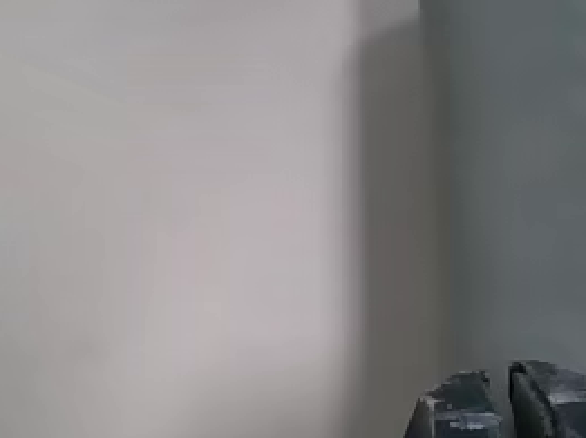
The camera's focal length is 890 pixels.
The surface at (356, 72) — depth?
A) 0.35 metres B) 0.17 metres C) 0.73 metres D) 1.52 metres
B) 0.17 metres
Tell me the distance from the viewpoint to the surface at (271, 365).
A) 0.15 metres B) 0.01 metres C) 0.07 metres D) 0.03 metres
A) 0.15 metres
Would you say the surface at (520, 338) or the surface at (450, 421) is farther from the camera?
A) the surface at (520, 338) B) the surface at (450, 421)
A) the surface at (520, 338)
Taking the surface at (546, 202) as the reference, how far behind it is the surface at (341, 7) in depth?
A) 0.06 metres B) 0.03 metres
A) 0.06 metres
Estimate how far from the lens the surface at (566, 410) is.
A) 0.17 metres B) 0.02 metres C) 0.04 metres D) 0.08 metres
D) 0.08 metres
